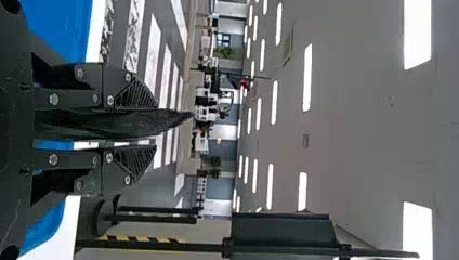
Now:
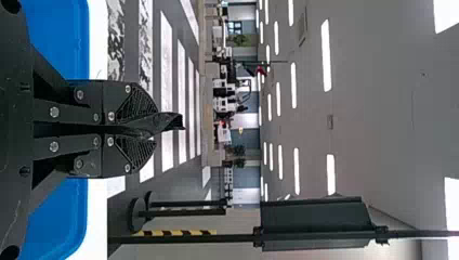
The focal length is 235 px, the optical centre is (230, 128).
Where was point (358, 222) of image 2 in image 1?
[324, 239]
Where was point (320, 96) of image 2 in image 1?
[299, 116]
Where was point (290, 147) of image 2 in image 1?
[266, 162]
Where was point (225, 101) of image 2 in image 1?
[206, 110]
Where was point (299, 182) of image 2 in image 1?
[271, 197]
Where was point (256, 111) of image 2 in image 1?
[235, 123]
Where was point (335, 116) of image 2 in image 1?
[310, 136]
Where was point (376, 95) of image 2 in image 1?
[349, 120]
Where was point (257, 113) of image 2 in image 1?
[236, 125]
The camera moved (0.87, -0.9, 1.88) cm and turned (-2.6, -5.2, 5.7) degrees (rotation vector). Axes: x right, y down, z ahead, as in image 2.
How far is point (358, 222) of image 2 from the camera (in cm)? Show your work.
In image 1: (324, 239)
Lens distortion: small
Corrected for the turn = (324, 239) rotated by (2.6, 5.2, -5.7) degrees = (358, 220)
Disparity in y = 220 - 222 = -2 px, too small to triangulate
Depth ≈ 149.1 cm
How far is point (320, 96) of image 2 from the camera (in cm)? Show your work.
In image 1: (299, 116)
Lens distortion: small
Corrected for the turn = (299, 116) rotated by (2.6, 5.2, -5.7) degrees = (321, 97)
Disparity in x = 321 - 320 = 1 px, too small to triangulate
Depth ≈ 447.4 cm
